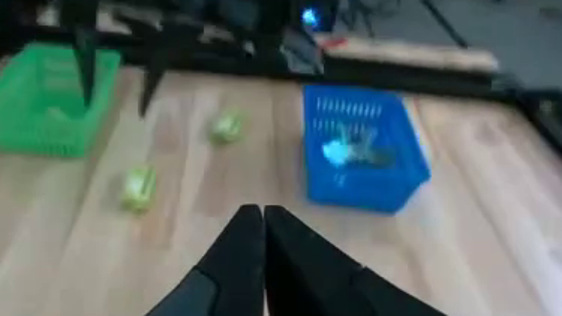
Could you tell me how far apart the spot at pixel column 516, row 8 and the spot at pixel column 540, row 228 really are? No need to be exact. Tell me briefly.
Close to 3937 millimeters.
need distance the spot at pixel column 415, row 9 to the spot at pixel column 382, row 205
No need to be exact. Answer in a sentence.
They're about 3269 millimeters apart.
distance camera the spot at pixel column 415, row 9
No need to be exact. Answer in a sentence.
It's about 3467 millimeters away.
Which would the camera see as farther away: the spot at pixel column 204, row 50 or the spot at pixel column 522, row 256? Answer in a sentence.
The spot at pixel column 204, row 50 is deeper.
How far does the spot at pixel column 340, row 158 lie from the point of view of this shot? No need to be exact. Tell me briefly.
Looks like 511 millimeters.
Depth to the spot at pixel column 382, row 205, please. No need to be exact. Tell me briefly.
Somewhere near 490 millimeters.
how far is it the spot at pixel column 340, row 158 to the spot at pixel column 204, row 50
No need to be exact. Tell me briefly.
Straight line: 287 millimeters.
